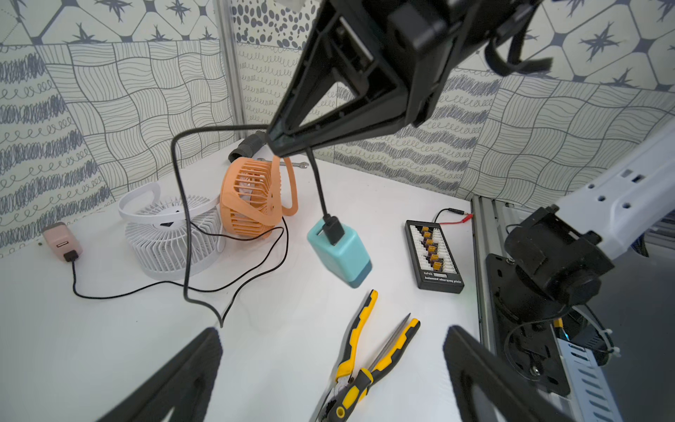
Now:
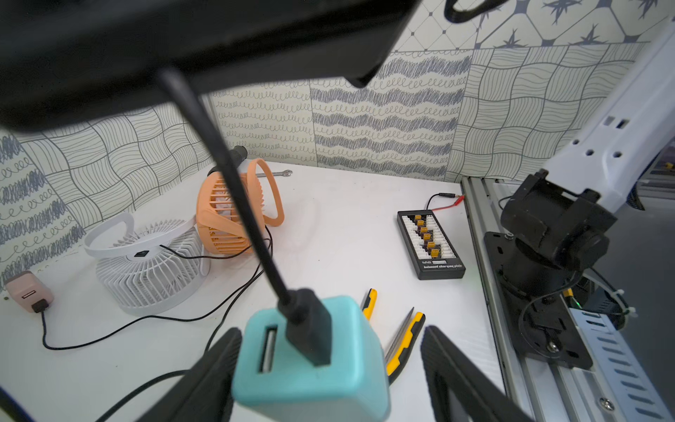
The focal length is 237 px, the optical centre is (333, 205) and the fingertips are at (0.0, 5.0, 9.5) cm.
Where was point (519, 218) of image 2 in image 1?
[521, 244]
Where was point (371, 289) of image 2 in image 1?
[373, 290]
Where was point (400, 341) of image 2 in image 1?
[394, 342]
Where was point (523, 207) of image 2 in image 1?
[528, 235]
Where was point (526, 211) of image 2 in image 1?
[529, 239]
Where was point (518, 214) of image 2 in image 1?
[522, 241]
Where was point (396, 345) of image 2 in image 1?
[390, 345]
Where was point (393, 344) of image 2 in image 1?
[388, 343]
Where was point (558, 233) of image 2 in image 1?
[554, 265]
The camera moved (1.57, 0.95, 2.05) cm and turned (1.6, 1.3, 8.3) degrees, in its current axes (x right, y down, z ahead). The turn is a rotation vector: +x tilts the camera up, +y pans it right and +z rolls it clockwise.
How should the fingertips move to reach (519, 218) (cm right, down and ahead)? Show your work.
In image 1: (521, 244)
Lens distortion: small
Without the rotation = (521, 244) rotated by (-1.6, -1.3, -8.3) degrees = (517, 223)
Parallax in y = 223 - 218 = 5 px, too small to triangulate
Depth by eye ≈ 26.1 cm
Right of the camera = (x - centre x) × depth / focal length = (519 - 333) × 26.1 / 237 = 20.5 cm
Down from the camera = (y - centre y) × depth / focal length = (218 - 205) × 26.1 / 237 = 1.4 cm
Offset = (right, down, depth) - fingertips = (20.5, 1.4, 26.1) - (0.0, 5.0, 9.5) = (20.5, -3.6, 16.6) cm
Between the fingers? no
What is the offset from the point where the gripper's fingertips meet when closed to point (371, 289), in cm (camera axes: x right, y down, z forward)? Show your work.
In image 1: (373, 290)
Lens distortion: small
Without the rotation = (373, 290) rotated by (-1.6, -1.3, -8.3) degrees = (380, 291)
Parallax in x = 380 - 371 = 9 px, too small to triangulate
Depth by eye ≈ 33.1 cm
Right of the camera ≈ 5.3 cm
Down from the camera ≈ 10.9 cm
Offset = (right, down, depth) - fingertips = (5.3, 10.9, 33.1) - (0.0, 5.0, 9.5) = (5.3, 5.9, 23.6) cm
Between the fingers? no
